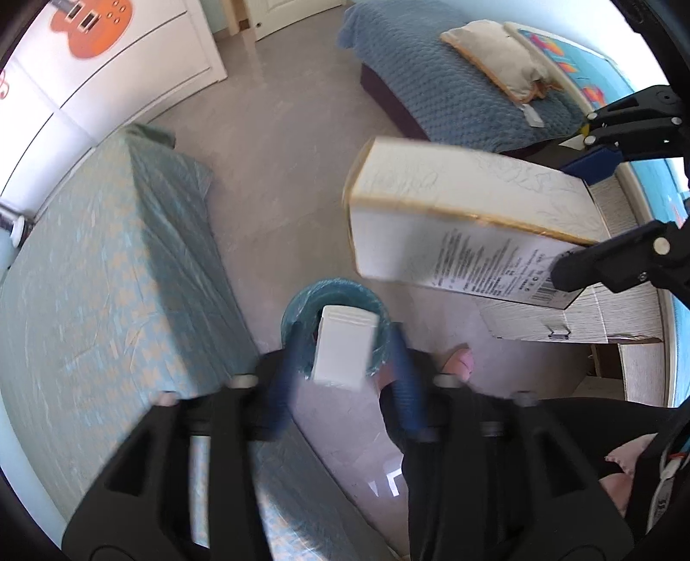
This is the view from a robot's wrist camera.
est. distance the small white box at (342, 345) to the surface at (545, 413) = 9.1 centimeters.
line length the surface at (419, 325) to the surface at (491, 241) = 82.1 centimeters.
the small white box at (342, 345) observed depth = 12.1 centimeters.
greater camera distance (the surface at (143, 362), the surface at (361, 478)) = The surface at (361, 478).
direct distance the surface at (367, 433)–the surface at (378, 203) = 90.3 centimeters.
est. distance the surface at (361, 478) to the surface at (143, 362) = 81.7 centimeters.
